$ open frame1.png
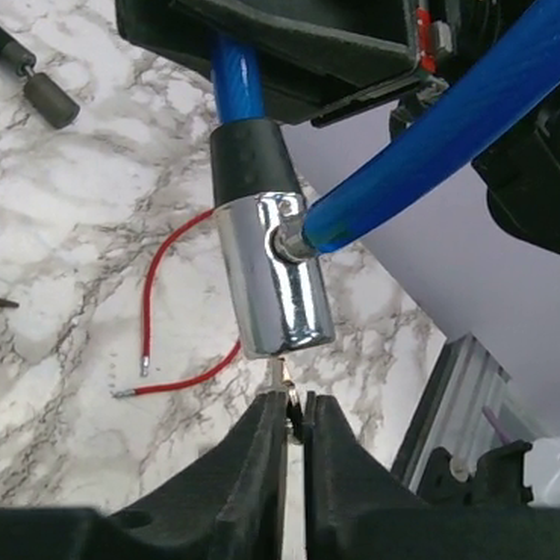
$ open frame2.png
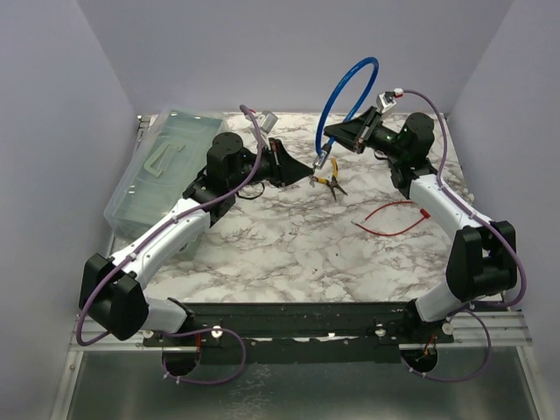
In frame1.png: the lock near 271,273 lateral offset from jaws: left: 0.2 inches
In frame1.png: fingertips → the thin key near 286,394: 0.3 inches
